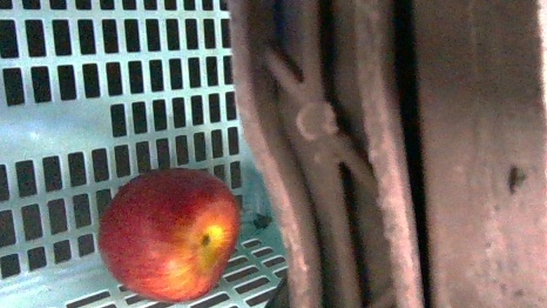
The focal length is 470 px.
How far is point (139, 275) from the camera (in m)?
0.237
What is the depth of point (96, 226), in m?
0.284
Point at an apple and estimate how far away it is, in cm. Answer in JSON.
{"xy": [169, 226], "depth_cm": 23.8}
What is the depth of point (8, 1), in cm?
24.4
